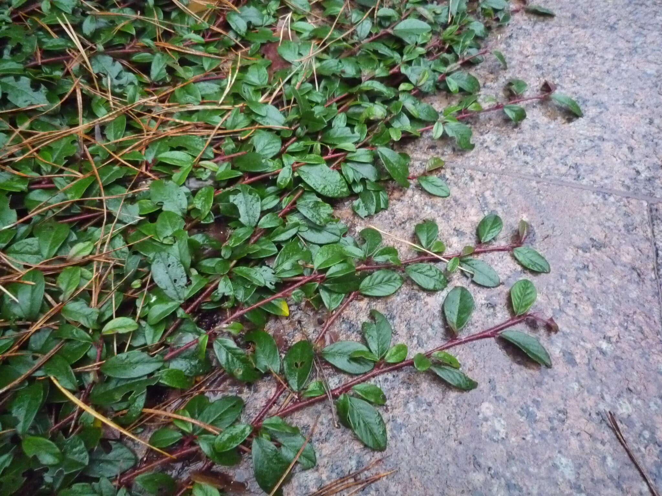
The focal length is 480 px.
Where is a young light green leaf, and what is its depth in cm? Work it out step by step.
Location: (363, 421)
Opposite edges: (341, 395), (385, 448)
Apparent span = √((385 − 341)² + (448 − 395)²) = 69 px
True span ≈ 2.9 cm
Distance = focal length × true span ÷ apparent span = 480 × 2.9 ÷ 69 = 20.2 cm
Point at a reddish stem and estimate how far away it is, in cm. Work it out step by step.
Location: (406, 363)
Opposite edges: (255, 424), (529, 315)
Apparent span = √((529 − 255)² + (424 − 315)²) = 295 px
True span ≈ 13.4 cm
Distance = focal length × true span ÷ apparent span = 480 × 13.4 ÷ 295 = 21.8 cm
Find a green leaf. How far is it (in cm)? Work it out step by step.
Location: (132, 364)
Opposite edges: (101, 367), (163, 361)
Apparent span = √((163 − 101)² + (367 − 361)²) = 62 px
True span ≈ 2.6 cm
Distance = focal length × true span ÷ apparent span = 480 × 2.6 ÷ 62 = 20.1 cm
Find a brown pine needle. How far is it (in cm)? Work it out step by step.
Location: (103, 418)
Opposite edges: (50, 378), (173, 459)
Apparent span = √((173 − 50)² + (459 − 378)²) = 147 px
True span ≈ 6.0 cm
Distance = focal length × true span ÷ apparent span = 480 × 6.0 ÷ 147 = 19.6 cm
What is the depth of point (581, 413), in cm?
20.5
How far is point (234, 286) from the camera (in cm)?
22.4
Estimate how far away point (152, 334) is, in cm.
21.1
